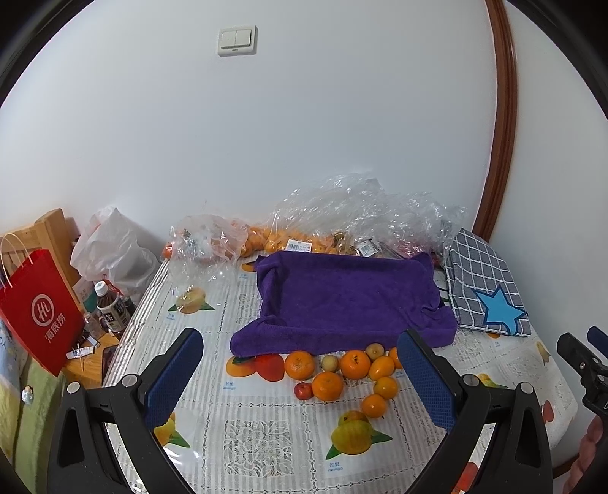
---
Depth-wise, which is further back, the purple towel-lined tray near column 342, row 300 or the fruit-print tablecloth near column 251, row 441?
The purple towel-lined tray.
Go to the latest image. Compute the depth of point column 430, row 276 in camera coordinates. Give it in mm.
448 mm.
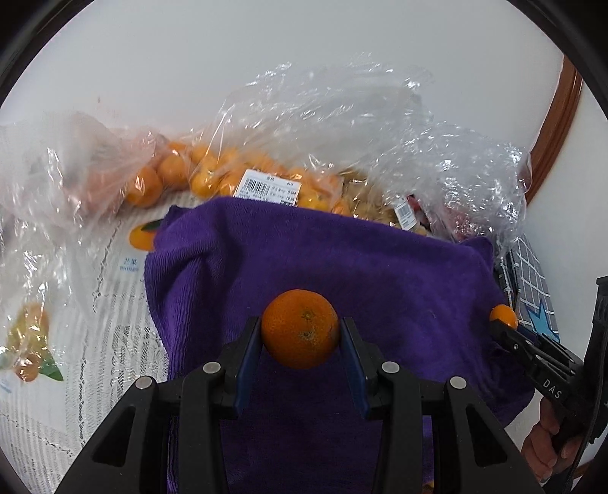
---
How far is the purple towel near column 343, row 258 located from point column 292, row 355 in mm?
123 mm.
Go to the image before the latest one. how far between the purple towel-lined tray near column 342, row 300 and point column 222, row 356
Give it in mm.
233 mm.
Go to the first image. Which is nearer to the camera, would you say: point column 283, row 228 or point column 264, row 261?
Point column 264, row 261.
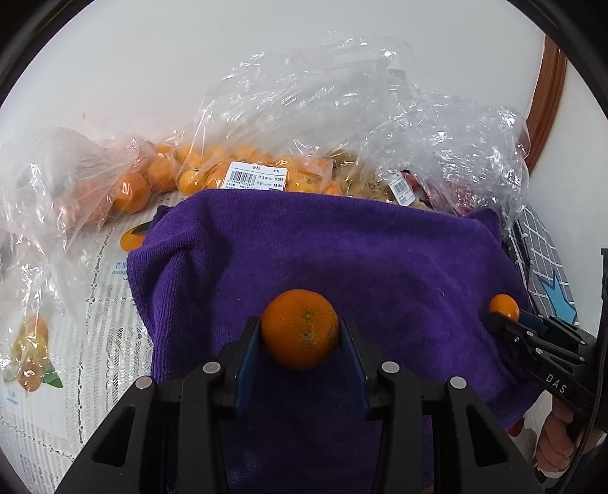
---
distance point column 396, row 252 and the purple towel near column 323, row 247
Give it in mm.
72 mm.
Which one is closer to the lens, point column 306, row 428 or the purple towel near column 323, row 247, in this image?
Point column 306, row 428.
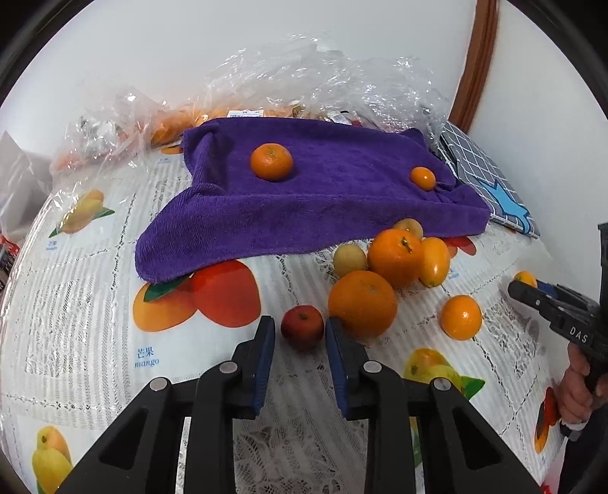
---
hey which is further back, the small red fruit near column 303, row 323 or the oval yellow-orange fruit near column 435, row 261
The oval yellow-orange fruit.
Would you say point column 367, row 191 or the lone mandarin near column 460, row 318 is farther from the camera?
Point column 367, row 191.
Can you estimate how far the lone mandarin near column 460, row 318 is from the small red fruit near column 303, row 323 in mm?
107 mm.
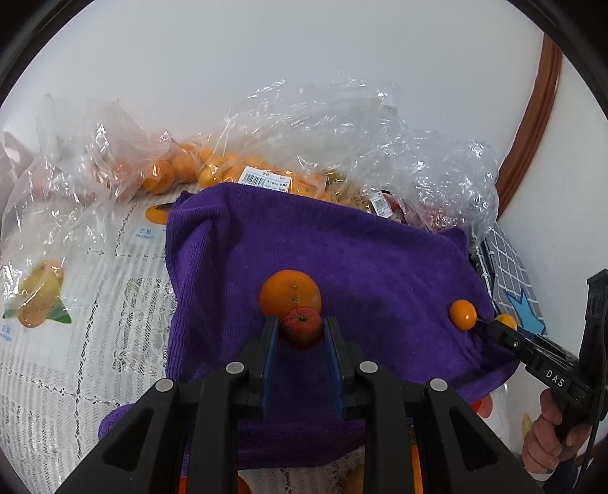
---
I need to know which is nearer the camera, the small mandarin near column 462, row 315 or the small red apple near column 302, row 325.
The small red apple.
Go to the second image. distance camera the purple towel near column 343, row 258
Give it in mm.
207 mm.
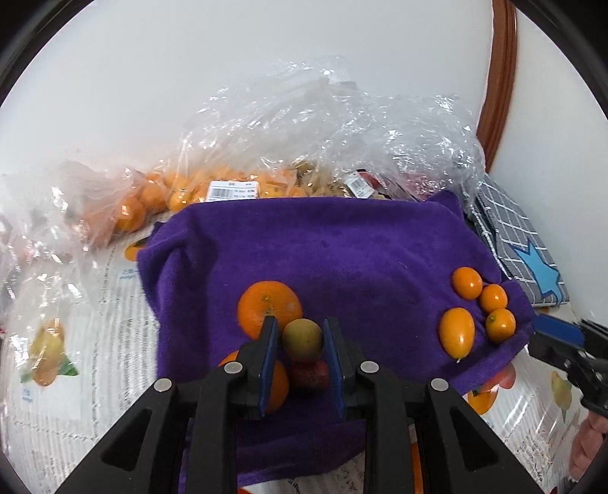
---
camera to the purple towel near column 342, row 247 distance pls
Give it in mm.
233 mm.
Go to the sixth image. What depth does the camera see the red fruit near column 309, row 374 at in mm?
121 mm.
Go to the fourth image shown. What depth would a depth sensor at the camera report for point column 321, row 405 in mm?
104 mm.
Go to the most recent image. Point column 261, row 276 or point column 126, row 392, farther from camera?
Point column 261, row 276.
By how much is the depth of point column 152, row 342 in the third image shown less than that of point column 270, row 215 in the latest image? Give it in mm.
103 mm.
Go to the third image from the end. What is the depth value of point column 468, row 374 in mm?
120 mm.
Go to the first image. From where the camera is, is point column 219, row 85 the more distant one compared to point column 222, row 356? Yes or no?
Yes.
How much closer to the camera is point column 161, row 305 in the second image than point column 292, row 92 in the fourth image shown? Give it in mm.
213 mm.
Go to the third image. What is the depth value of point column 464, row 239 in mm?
223 mm.
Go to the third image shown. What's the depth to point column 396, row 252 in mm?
205 mm.
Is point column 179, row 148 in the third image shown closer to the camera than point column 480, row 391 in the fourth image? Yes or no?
No.
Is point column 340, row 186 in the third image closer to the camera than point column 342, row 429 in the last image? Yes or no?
No.
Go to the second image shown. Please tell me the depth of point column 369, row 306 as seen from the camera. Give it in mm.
184 mm.
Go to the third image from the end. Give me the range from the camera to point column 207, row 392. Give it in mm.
61 mm.
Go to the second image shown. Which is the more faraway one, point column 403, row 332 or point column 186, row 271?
Point column 403, row 332.
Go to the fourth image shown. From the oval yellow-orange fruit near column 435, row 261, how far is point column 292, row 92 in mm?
367 mm.
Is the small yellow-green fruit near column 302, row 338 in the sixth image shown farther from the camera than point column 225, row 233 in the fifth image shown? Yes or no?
No.
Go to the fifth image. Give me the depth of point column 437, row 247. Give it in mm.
287 mm.
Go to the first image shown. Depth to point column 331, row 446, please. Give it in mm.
211 mm.
